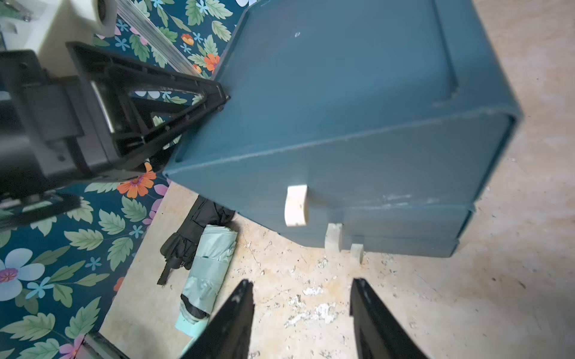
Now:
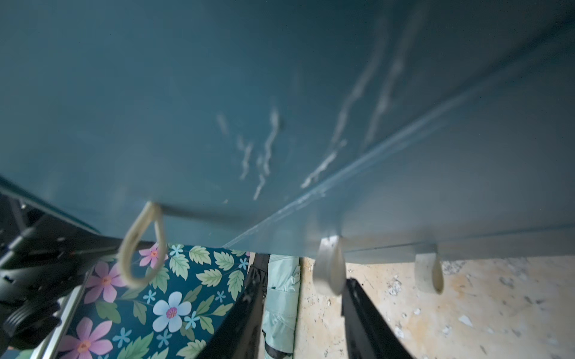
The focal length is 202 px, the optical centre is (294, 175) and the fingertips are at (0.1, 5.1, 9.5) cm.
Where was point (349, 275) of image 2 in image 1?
[287, 253]
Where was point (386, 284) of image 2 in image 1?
[317, 261]
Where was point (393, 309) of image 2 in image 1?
[319, 276]
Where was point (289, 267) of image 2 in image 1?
[226, 241]
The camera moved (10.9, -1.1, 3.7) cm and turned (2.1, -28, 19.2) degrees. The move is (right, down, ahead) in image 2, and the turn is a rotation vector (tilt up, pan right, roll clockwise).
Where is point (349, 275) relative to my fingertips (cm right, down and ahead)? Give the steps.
In image 1: (287, 253)
Lens distortion: small
With the camera's turn undone = (287, 253) rotated by (-2.1, 28, -19.2) degrees = (425, 253)
Disparity in x = 425 − 349 = 76 px
Pixels from centre = 425 − 294 = 131 px
Depth = (focal length × move right − pixels from centre × move ahead) ÷ disparity = (202 × 10.9 − 131 × 3.7) ÷ 76 = (2201.8 − 484.7) ÷ 76 = 1717.1 ÷ 76 = 22.6 cm
Right of the camera ≈ 6.2 cm
Down from the camera ≈ 10.4 cm
Offset = (right, down, depth) − fingertips = (6.2, 10.4, 22.6) − (0.1, 5.1, 9.5) = (6.1, 5.3, 13.1) cm
Is that point where the fingertips would close? no
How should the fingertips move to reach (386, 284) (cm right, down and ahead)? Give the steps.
In image 1: (317, 261)
Lens distortion: small
With the camera's turn undone = (317, 261) rotated by (-2.1, 28, -19.2) degrees = (472, 258)
Disparity in x = 472 − 386 = 86 px
Pixels from centre = 472 − 294 = 178 px
Depth = (focal length × move right − pixels from centre × move ahead) ÷ disparity = (202 × 10.9 − 178 × 3.7) ÷ 86 = (2201.8 − 658.6) ÷ 86 = 1543.2 ÷ 86 = 17.9 cm
Right of the camera ≈ 8.2 cm
Down from the camera ≈ 9.1 cm
Offset = (right, down, depth) − fingertips = (8.2, 9.1, 17.9) − (0.1, 5.1, 9.5) = (8.1, 4.0, 8.4) cm
Is that point where the fingertips would close? no
